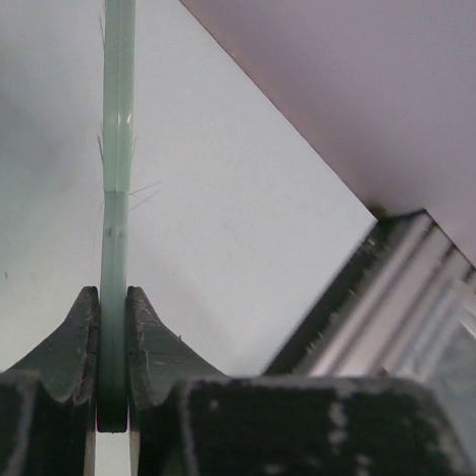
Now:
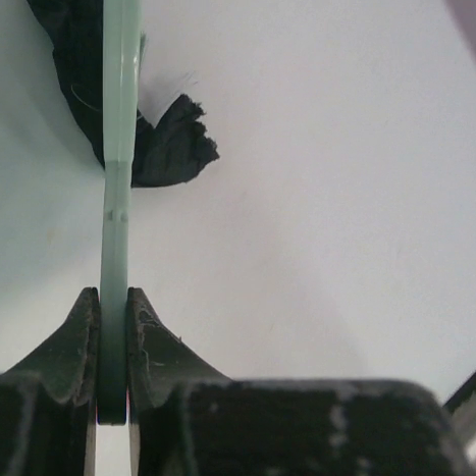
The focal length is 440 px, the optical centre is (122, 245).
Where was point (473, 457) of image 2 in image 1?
hidden
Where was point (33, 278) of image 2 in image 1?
out of view
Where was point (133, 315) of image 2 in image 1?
on the gripper
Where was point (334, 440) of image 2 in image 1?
on the gripper
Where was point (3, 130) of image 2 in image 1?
out of view
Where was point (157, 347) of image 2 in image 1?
on the gripper
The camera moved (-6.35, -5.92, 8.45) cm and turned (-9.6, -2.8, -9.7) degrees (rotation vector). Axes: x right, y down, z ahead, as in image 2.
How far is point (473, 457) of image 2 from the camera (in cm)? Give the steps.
Same point in image 1: hidden, so can't triangulate
Depth ≈ 27.4 cm
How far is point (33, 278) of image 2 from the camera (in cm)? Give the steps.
Same point in image 1: out of view, so can't triangulate
Depth ≈ 20.8 cm
